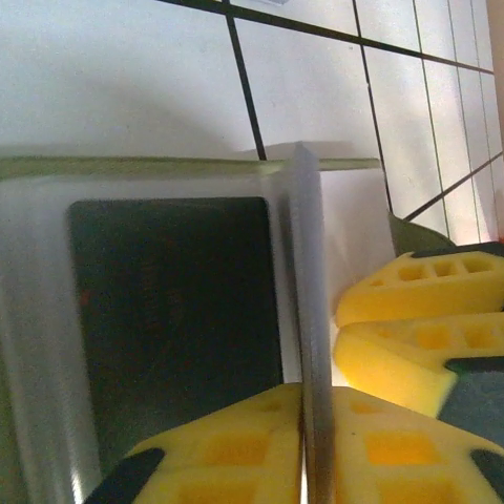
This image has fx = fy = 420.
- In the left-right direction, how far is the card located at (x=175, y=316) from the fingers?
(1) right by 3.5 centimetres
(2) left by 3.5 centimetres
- 2
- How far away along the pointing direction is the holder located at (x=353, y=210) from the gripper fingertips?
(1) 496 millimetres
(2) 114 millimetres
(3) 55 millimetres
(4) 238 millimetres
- 2
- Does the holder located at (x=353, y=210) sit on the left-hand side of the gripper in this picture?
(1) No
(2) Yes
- 1
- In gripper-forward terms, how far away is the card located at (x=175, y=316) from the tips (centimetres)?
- 1.8 centimetres
